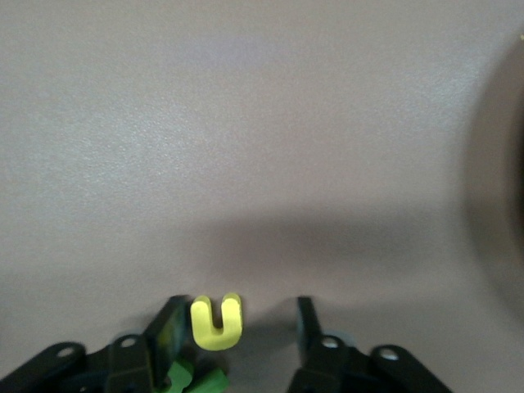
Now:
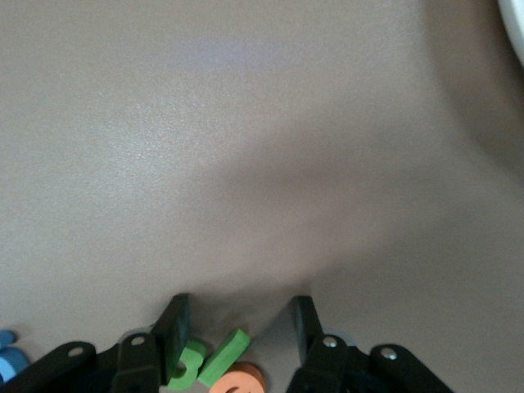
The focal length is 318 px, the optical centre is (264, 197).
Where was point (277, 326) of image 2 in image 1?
[258, 377]
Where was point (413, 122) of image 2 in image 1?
[435, 229]
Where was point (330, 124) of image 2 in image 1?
[365, 206]
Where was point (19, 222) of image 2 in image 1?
[43, 198]
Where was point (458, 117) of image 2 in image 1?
[472, 237]
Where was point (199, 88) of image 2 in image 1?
[262, 136]
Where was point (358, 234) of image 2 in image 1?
[358, 312]
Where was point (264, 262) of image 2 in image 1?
[266, 312]
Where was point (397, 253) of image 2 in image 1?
[388, 340]
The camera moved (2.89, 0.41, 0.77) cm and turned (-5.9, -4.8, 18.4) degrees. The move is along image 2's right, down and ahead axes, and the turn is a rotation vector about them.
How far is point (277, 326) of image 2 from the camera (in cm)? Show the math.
Same point in image 1: (258, 377)
Lens distortion: small
Without the rotation = (258, 377) rotated by (5.9, 4.8, -18.4) degrees = (334, 327)
Shift in x = 334 − 277 = 57 px
Pixels from centre = 334 − 264 = 70 px
Depth = (focal length × move right − pixels from centre × move ahead) / shift = (318 × 2.89 − 70 × 0.77) / 57 = (919.02 − 53.9) / 57 = 865.12 / 57 = 15.2 cm
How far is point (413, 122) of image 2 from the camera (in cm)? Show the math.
Same point in image 1: (435, 229)
Lens distortion: small
Without the rotation = (435, 229) rotated by (5.9, 4.8, -18.4) degrees = (468, 134)
Shift in x = 468 − 413 = 55 px
Pixels from centre = 468 − 264 = 204 px
Depth = (focal length × move right − pixels from centre × move ahead) / shift = (318 × 2.89 − 204 × 0.77) / 55 = (919.02 − 157.08) / 55 = 761.94 / 55 = 13.9 cm
